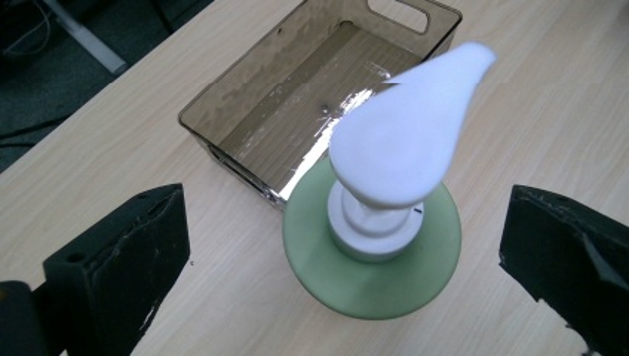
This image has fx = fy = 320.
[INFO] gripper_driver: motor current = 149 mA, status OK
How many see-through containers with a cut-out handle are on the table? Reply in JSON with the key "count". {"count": 1}
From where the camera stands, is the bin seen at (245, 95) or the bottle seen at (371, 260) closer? bottle
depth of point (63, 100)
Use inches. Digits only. 48.5
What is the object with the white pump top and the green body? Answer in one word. Bottle
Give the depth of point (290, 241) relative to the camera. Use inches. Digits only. 5.9
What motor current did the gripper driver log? 149 mA
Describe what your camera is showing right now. A green pump bottle with a white top stands beside a brown see-through bin on a light wooden table, with dark gripper fingers at either side.
